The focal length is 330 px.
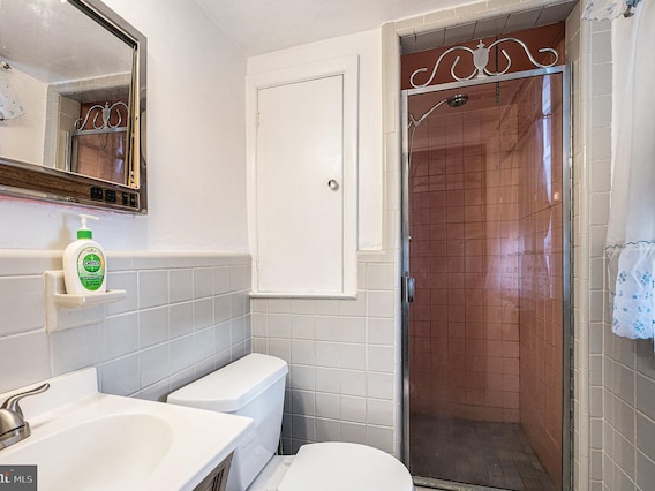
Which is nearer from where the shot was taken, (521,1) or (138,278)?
(138,278)

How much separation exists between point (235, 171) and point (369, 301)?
2.80 ft

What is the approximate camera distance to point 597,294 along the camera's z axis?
1227 mm

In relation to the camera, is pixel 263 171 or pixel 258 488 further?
pixel 263 171

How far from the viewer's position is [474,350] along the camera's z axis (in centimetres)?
162

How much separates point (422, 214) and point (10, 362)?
4.85 feet

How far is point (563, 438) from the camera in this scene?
1.35 meters

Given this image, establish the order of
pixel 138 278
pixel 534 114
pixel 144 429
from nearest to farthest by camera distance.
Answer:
pixel 144 429 → pixel 138 278 → pixel 534 114

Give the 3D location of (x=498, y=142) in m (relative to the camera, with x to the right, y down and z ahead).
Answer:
(0.81, -0.49, 1.58)

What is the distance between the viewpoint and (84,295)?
0.76m

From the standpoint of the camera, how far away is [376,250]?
145 cm

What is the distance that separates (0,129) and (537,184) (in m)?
1.82

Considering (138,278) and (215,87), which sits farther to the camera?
(215,87)

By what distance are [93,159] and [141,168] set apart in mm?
132

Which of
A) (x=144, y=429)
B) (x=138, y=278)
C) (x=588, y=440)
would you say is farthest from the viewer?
(x=588, y=440)

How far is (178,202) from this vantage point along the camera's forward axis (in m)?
1.19

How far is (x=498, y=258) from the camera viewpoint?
1.57 metres

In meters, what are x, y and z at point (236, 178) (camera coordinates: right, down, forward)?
(-0.42, -0.31, 1.54)

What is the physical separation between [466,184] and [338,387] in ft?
3.73

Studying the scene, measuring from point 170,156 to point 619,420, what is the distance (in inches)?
71.0

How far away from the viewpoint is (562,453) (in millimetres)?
1354

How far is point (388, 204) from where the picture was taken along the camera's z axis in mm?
1436

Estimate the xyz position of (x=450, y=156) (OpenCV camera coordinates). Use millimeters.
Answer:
(593, -432, 1600)
